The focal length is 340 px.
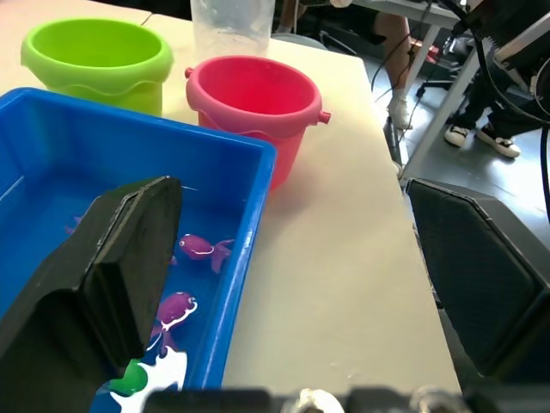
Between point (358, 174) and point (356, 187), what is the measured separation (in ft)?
0.083

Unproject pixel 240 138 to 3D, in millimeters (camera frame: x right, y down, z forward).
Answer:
(-26, -49, 247)

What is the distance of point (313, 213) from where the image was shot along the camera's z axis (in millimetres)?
321

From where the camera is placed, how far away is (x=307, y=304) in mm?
245

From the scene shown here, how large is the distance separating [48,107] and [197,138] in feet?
0.356

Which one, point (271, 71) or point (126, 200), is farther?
point (271, 71)

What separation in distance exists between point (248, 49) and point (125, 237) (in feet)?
1.424

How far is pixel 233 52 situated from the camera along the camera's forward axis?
1.451 feet

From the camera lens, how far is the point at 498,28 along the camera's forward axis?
11.60 inches

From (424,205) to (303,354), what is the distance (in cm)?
16.1

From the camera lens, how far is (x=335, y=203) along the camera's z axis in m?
0.339

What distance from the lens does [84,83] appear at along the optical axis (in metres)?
0.255

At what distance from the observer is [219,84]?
315 millimetres

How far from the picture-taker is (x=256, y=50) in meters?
0.446

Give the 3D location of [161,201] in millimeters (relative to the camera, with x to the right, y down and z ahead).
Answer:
(-27, -1, 80)

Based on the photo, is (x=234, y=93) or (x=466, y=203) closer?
(x=466, y=203)

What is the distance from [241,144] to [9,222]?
175 millimetres

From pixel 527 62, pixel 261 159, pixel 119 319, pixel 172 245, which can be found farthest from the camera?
pixel 527 62

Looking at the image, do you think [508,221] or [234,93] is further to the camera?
[234,93]

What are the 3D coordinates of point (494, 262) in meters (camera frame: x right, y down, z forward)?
(0.042, 0.011, 0.064)

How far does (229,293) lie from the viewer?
157 mm

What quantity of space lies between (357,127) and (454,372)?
1.054ft

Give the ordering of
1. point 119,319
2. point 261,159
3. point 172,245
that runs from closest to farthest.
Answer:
1. point 119,319
2. point 172,245
3. point 261,159
